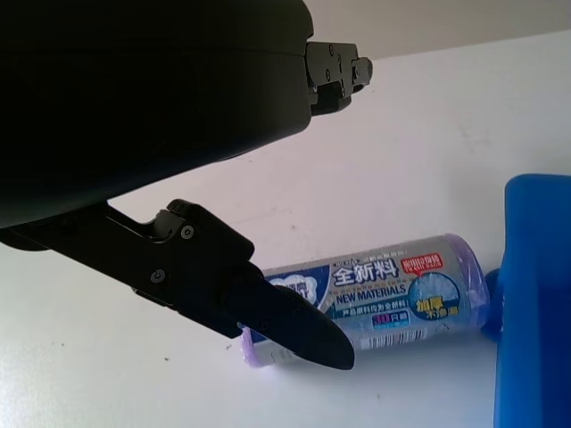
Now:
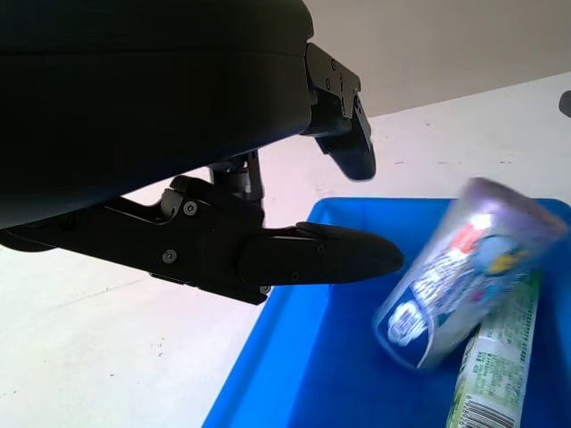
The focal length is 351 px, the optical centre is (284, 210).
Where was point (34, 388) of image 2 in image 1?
[68, 368]
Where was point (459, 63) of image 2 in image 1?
out of view
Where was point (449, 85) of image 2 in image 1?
out of view
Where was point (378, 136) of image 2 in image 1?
[558, 66]
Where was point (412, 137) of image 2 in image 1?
out of view
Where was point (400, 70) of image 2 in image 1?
out of view
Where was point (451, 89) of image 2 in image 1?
out of view
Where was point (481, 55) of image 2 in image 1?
out of view
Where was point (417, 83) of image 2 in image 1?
out of view
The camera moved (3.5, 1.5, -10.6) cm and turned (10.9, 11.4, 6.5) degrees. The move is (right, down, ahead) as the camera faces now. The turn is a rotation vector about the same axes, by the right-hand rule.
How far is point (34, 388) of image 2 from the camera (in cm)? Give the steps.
Match in image 1: (68, 368)
Lens distortion: small
With the camera's turn undone = (68, 368) rotated by (-10.9, -11.4, -6.5) degrees = (-53, 533)
Disparity in y = 533 - 388 = 145 px
Pixels from centre = 533 - 210 = 323 px
Depth = (focal length × move down - pixels from centre × move ahead) / disparity = (351 × 1.5 - 323 × (-10.6)) / 145 = (526.5 - (-3423.8)) / 145 = 3950.3 / 145 = 27.2 cm
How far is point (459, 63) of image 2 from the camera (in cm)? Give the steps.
Match in image 1: out of view, so can't triangulate
Depth ≈ 50.3 cm
